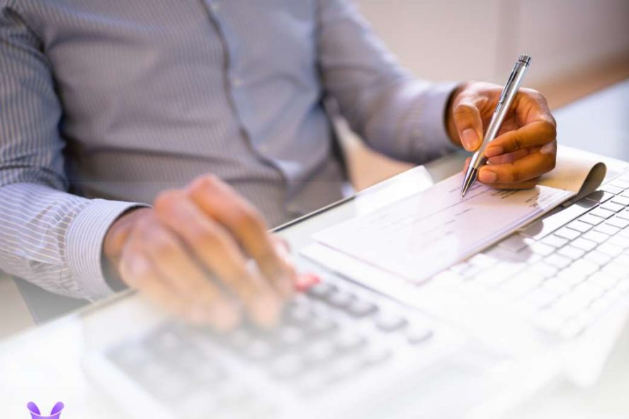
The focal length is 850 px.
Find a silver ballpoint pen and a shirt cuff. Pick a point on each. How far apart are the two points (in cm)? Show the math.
Silver ballpoint pen: pixel (495, 120), depth: about 77.3 cm
Shirt cuff: pixel (92, 244), depth: about 70.4 cm
Offset across the image: about 36.1 cm
Depth offset = 77.3 - 70.4 = 6.9 cm
Total distance = sqrt(offset across the image^2 + depth offset^2) = sqrt(36.1^2 + 6.9^2) = 36.8 cm
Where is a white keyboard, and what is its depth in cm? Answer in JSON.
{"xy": [576, 255], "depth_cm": 66.0}
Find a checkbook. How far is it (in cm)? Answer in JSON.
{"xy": [453, 220], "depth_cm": 71.0}
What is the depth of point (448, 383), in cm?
55.7
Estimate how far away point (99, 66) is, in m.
0.899
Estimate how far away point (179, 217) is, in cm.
60.1
